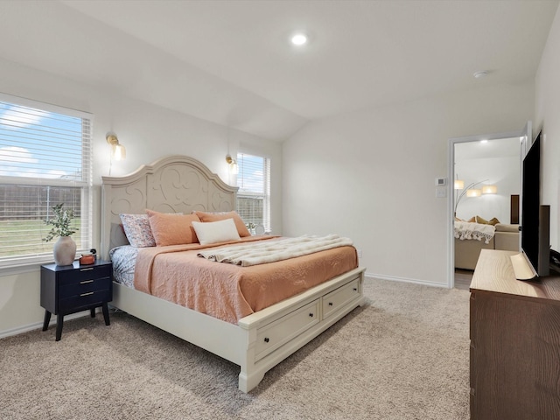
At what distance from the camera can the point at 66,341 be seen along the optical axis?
2461 millimetres

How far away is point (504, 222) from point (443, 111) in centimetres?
520

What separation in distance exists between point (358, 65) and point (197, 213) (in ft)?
8.05

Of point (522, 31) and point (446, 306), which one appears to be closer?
point (522, 31)

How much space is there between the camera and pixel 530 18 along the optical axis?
238cm

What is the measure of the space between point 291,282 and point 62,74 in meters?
2.85

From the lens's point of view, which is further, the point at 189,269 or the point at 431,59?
the point at 431,59

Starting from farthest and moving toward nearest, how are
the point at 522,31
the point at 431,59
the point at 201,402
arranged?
the point at 431,59 → the point at 522,31 → the point at 201,402

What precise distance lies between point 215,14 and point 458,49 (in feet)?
7.32

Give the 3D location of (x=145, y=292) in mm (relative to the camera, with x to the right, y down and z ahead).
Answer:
(-1141, 702, 2592)

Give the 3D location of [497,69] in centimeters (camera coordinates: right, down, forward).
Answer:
(234, -151, 328)

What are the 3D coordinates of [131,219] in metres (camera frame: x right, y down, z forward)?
(-1.54, 0.10, 3.16)

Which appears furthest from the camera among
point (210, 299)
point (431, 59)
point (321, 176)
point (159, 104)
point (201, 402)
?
point (321, 176)

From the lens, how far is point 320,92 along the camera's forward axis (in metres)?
4.01

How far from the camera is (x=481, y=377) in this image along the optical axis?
1.31 m

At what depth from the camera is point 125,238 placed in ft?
10.8

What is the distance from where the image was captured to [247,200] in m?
5.04

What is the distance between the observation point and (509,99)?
365cm

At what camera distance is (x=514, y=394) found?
4.11 feet

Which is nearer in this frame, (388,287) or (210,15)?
(210,15)

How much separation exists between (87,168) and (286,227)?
3342 millimetres

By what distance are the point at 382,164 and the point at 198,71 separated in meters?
2.82

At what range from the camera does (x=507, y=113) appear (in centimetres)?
366
